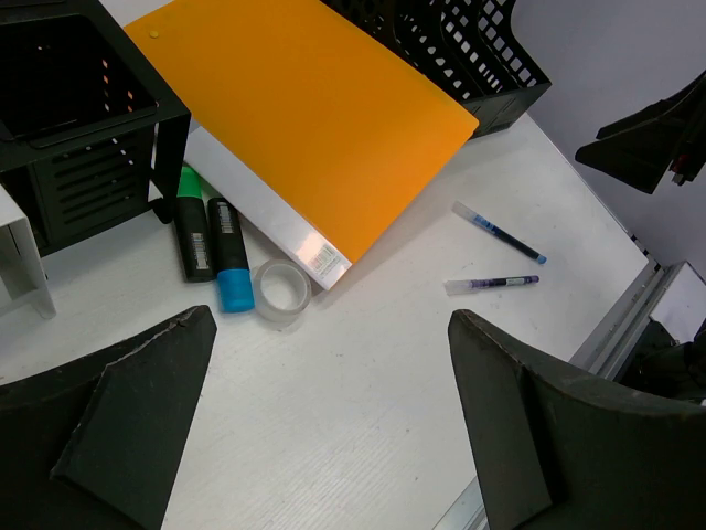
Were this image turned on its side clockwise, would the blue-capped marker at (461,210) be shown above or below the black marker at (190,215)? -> Below
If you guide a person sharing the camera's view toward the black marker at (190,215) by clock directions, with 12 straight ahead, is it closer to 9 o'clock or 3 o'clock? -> 9 o'clock
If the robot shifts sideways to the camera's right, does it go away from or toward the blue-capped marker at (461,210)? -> Toward
